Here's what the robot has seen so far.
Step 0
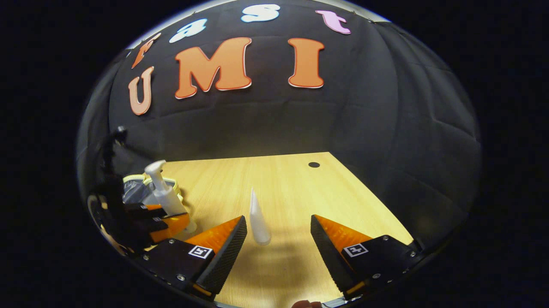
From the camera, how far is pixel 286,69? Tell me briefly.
About 47.7 centimetres from the camera.
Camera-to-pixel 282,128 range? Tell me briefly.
65.5 centimetres or so.
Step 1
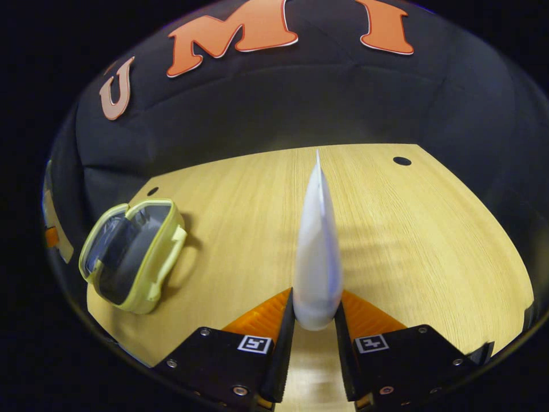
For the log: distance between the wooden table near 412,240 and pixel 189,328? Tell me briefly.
About 42.3 centimetres, straight-line.
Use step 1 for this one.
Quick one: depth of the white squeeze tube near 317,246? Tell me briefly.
Somewhere near 10.3 centimetres.
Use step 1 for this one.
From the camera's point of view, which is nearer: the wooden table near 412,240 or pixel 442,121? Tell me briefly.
The wooden table near 412,240 sits closer.
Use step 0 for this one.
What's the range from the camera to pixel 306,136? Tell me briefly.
69.9 centimetres.
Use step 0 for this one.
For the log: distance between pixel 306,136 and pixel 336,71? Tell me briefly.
Approximately 42.5 centimetres.
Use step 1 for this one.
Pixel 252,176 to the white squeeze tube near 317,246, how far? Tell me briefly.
Approximately 43.9 centimetres.
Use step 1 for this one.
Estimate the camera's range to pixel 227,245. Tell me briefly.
Depth: 34.0 centimetres.
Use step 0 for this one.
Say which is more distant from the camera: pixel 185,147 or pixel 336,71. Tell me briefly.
The farther one is pixel 185,147.
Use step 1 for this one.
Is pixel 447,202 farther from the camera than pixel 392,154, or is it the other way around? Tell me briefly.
Pixel 392,154 is further away.
